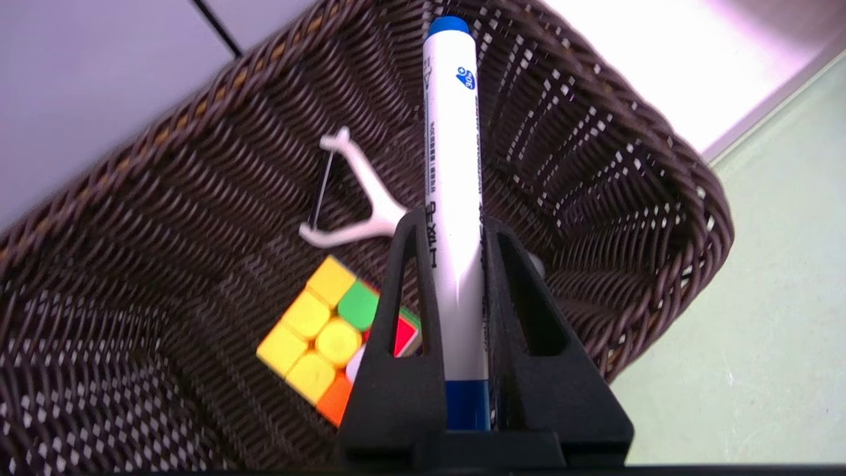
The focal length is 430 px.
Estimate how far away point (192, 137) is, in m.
0.192
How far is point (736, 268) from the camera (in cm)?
25.4
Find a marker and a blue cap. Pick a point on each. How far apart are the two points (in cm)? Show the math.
Marker: pixel (451, 88), depth ≈ 11.4 cm
Blue cap: pixel (451, 25), depth ≈ 11.9 cm
Difference in the image plane ≈ 2.0 cm
Depth difference = 11.9 - 11.4 = 0.5 cm
Distance = √(difference in the image plane² + depth difference²) = √(2.0² + 0.5²) = 2.1 cm
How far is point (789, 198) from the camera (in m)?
0.260
